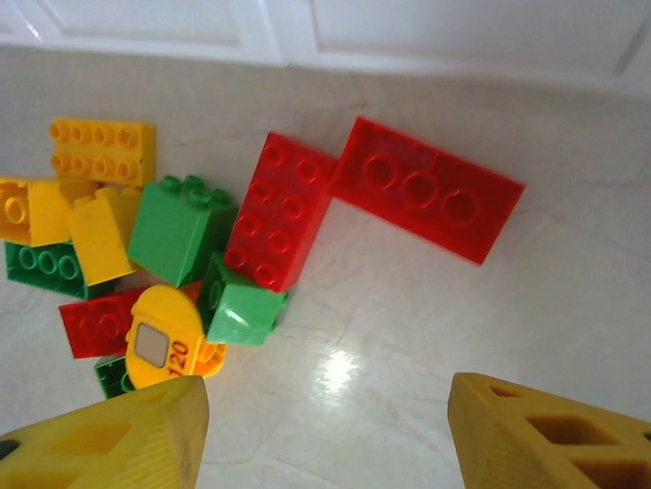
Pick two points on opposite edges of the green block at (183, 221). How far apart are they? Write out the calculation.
True span ≈ 5.1 cm
Endpoints: (164, 280), (198, 177)
Apparent span = √((198 − 164)² + (280 − 177)²) = 108 px
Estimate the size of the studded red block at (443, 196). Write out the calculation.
True span ≈ 6.3 cm
Endpoints: (344, 150), (503, 225)
Apparent span = √((503 − 344)² + (225 − 150)²) = 176 px
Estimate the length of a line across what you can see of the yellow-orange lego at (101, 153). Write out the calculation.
True span ≈ 3.1 cm
Endpoints: (100, 180), (103, 121)
Apparent span = √((103 − 100)² + (180 − 121)²) = 59 px
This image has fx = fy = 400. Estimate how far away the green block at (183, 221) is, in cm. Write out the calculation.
Distance = focal length × true span / apparent span = 400 × 5.1 / 108 = 18.9 cm
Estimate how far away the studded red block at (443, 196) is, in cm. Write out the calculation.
Distance = focal length × true span / apparent span = 400 × 6.3 / 176 = 14.3 cm
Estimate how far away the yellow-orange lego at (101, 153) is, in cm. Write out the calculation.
Distance = focal length × true span / apparent span = 400 × 3.1 / 59 = 21.0 cm
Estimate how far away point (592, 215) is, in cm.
14.6
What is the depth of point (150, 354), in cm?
19.3
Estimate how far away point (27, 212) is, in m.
0.195
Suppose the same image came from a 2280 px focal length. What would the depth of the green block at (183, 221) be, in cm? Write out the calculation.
Distance = focal length × true span / apparent span = 2280 × 5.1 / 108 = 107.7 cm
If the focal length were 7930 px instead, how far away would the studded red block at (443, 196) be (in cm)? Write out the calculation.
Distance = focal length × true span / apparent span = 7930 × 6.3 / 176 = 283.9 cm
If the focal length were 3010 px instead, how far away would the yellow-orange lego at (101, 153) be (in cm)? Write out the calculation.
Distance = focal length × true span / apparent span = 3010 × 3.1 / 59 = 158.2 cm
